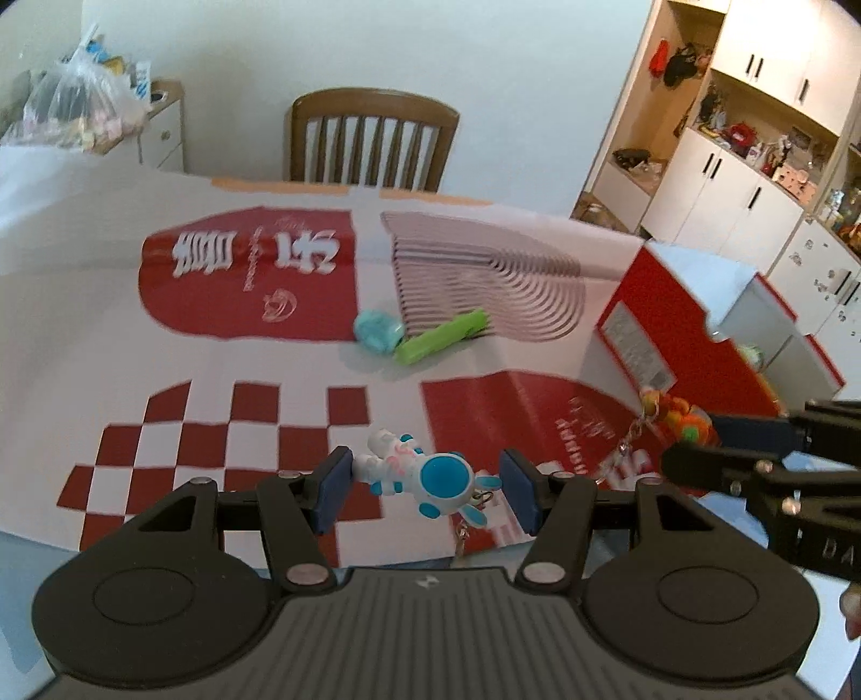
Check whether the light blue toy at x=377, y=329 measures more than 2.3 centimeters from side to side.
yes

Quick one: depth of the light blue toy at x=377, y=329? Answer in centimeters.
~29.9 centimeters

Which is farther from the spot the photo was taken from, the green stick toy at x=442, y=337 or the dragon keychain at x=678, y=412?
the green stick toy

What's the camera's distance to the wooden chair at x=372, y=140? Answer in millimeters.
~1021 millimeters

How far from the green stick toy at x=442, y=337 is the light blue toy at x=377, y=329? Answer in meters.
~0.051 meters

